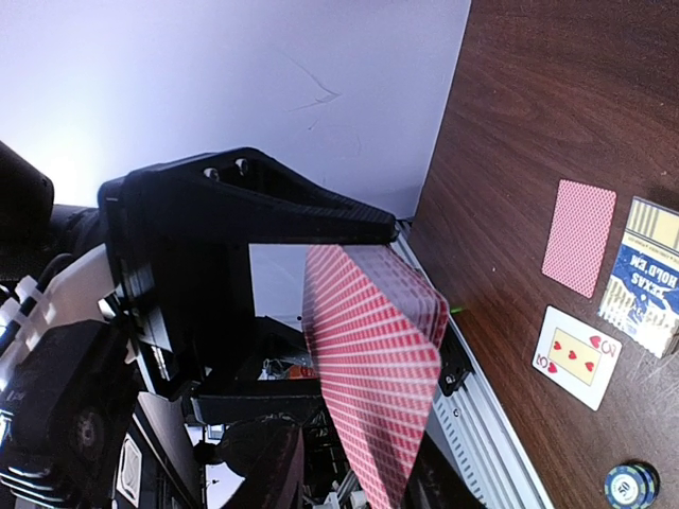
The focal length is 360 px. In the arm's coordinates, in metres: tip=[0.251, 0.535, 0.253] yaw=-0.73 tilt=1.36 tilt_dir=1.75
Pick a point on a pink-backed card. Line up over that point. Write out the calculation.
Pink-backed card: pixel (584, 211)
Where the gripper would land: (350, 444)
Offset right in the picture ≈ -0.081 m, ignoring height (the point only appears right of the landing spot because of the viewpoint)
Offset up in the picture ≈ 0.119 m
Picture right, in the arm's axes = (cos(yaw), sin(yaw)) = (cos(-0.73), sin(-0.73)) = (0.745, -0.667)
Picture up, in the arm's axes = (-sin(yaw), cos(yaw)) = (0.667, 0.745)
Move = offset right × picture right + offset up × picture up = -0.081 × (0.745, -0.667) + 0.119 × (0.667, 0.745) = (0.019, 0.143) m
Goal = tip + move = (0.251, 0.535) + (0.019, 0.143) = (0.270, 0.678) m
Distance to move = √(0.019² + 0.143²) = 0.144 m
Lined up before the move (within 0.02 m)? 0.144 ≥ 0.02, so no
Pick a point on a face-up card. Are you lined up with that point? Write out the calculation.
Face-up card: pixel (576, 355)
Where the gripper would land: (350, 444)
Offset right in the picture ≈ -0.110 m, ignoring height (the point only appears right of the landing spot because of the viewpoint)
Offset up in the picture ≈ 0.001 m
Picture right, in the arm's axes = (cos(yaw), sin(yaw)) = (cos(-0.73), sin(-0.73)) = (0.745, -0.667)
Picture up, in the arm's axes = (-sin(yaw), cos(yaw)) = (0.667, 0.745)
Move = offset right × picture right + offset up × picture up = -0.110 × (0.745, -0.667) + 0.001 × (0.667, 0.745) = (-0.081, 0.074) m
Goal = tip + move = (0.251, 0.535) + (-0.081, 0.074) = (0.170, 0.609) m
Distance to move = √((-0.081)² + 0.074²) = 0.110 m
Lined up (within 0.02 m)? 0.110 ≥ 0.02, so no
